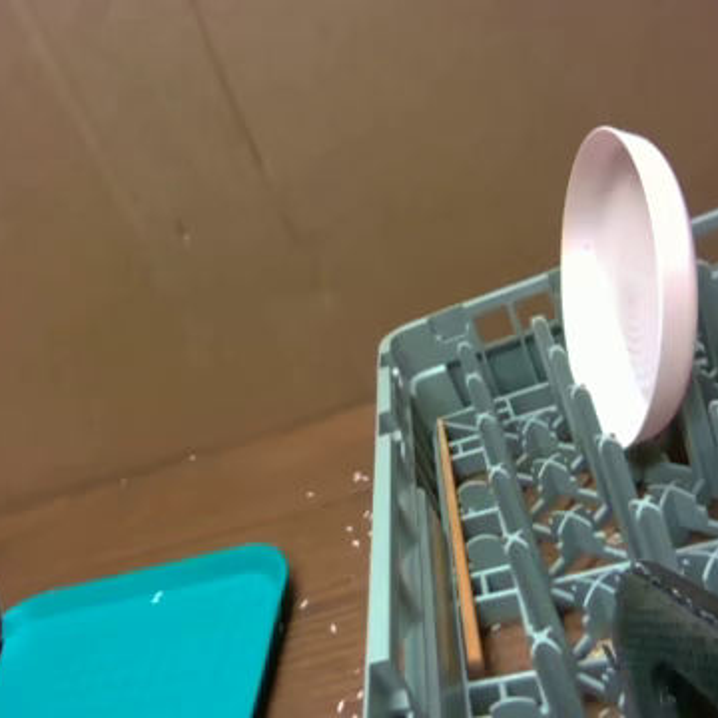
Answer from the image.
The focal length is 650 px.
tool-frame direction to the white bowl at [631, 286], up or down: down
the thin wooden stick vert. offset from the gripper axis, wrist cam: 18.6cm down
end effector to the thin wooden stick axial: 14.6cm
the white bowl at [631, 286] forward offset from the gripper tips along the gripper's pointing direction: 28.6cm
